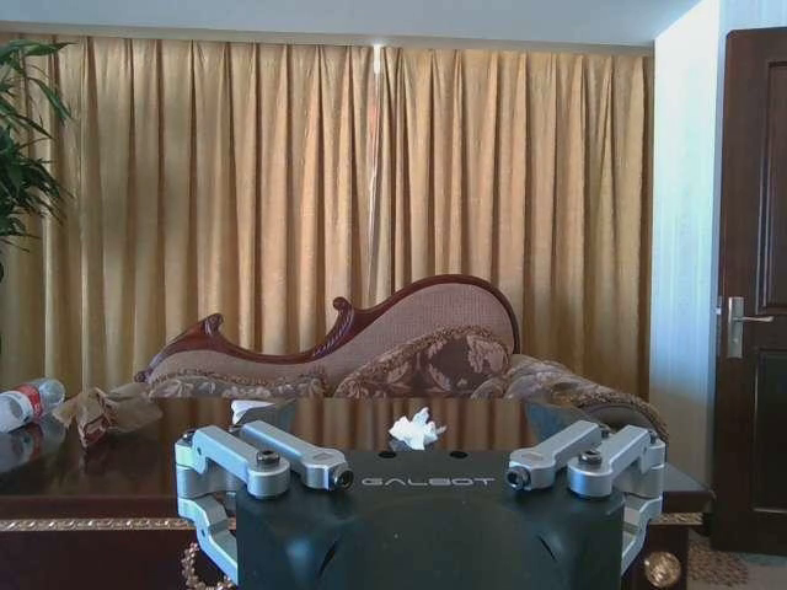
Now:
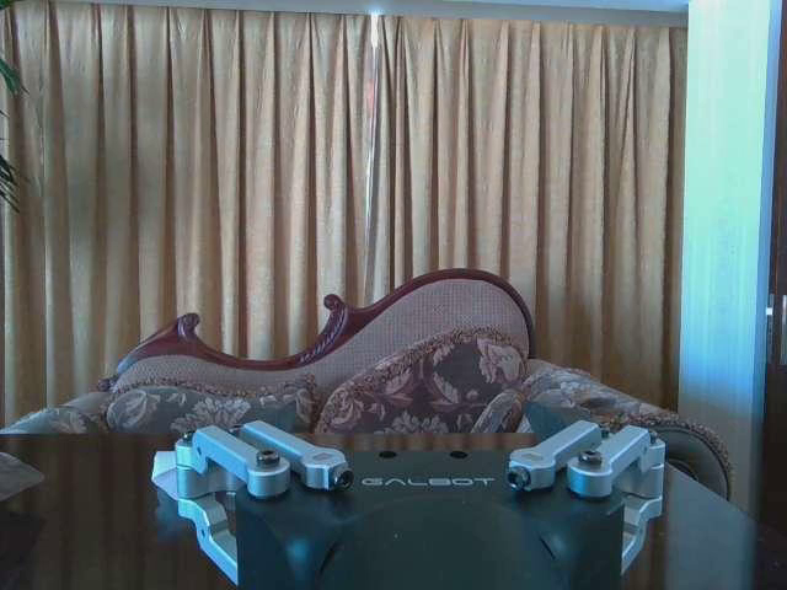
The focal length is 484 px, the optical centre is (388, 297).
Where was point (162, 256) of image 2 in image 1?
[186, 263]
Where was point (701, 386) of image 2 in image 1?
[667, 377]
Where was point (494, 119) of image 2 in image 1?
[485, 139]
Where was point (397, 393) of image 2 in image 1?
[398, 382]
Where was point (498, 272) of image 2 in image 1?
[488, 277]
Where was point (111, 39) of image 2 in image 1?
[141, 70]
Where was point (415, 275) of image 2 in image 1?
[413, 280]
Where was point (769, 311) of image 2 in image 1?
[718, 311]
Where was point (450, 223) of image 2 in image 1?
[445, 232]
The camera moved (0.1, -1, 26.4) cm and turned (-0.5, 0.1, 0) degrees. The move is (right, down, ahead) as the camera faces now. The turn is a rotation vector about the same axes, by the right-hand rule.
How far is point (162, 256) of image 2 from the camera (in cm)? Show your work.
In image 1: (186, 263)
Lens distortion: small
With the camera's turn undone = (186, 263) rotated by (0.5, -0.1, 0) degrees = (185, 259)
Shift in x = 185 - 162 = 23 px
Pixels from centre = 185 - 388 = -203 px
Depth = (focal length * move right - pixels from centre * move ahead) / shift = (484 * 0.1 - (-203) * 26.4) / 23 = (48.4 - (-5359.2)) / 23 = 5407.6 / 23 = 235.1 cm
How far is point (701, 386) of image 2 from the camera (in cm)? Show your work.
In image 1: (667, 377)
Lens distortion: small
With the camera's turn undone = (667, 377) rotated by (0.5, -0.1, 0) degrees = (665, 373)
Shift in x = 665 - 701 = -36 px
Pixels from centre = 665 - 388 = 277 px
Depth = (focal length * move right - pixels from centre * move ahead) / shift = (484 * 0.1 - 277 * 26.4) / (-36) = (48.4 - 7312.8) / (-36) = -7264.4 / (-36) = 201.8 cm
